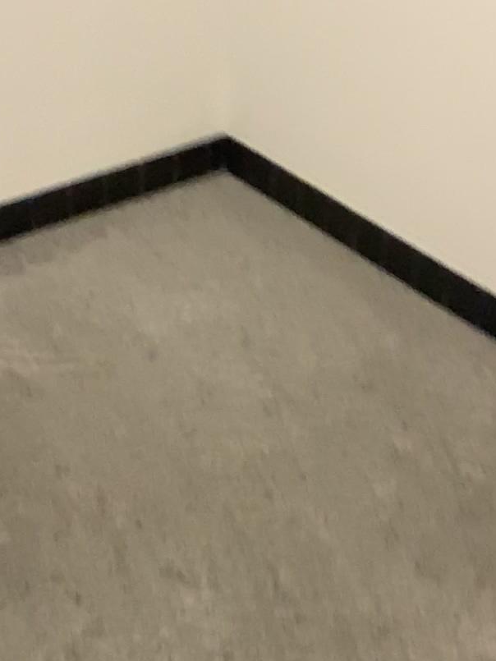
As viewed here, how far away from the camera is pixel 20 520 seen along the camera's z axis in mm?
2225

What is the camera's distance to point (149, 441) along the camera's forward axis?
2420mm

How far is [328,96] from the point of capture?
2896 mm

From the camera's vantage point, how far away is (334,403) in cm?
252

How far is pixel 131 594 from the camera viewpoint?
2.09 metres

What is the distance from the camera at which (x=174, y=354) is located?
265cm

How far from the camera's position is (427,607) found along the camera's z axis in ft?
6.80

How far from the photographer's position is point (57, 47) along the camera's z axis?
2.90m

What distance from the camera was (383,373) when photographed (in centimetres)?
261

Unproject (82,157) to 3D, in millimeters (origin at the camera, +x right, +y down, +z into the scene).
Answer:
(-385, -398, 3079)
